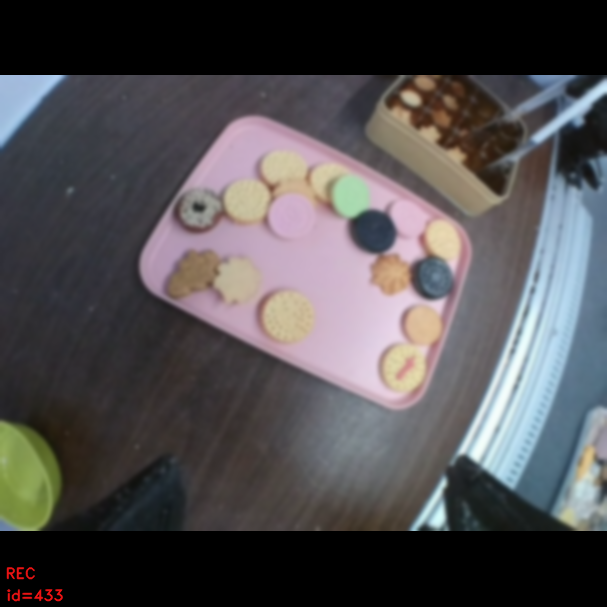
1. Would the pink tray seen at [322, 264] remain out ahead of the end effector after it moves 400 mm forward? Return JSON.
{"result": false}
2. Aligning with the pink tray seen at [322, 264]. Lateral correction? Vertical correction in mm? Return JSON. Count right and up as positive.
{"right_mm": 6, "up_mm": 3}
